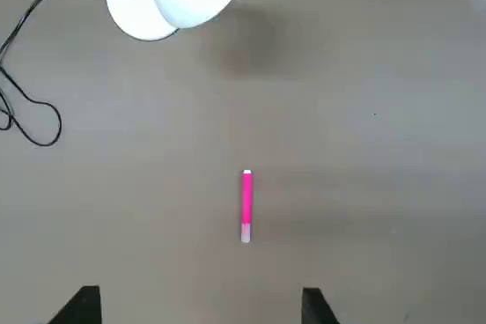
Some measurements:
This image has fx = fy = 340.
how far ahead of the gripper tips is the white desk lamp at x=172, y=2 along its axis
19.6cm

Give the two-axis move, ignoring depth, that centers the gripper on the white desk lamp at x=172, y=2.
Left by 4.3cm, up by 20.0cm

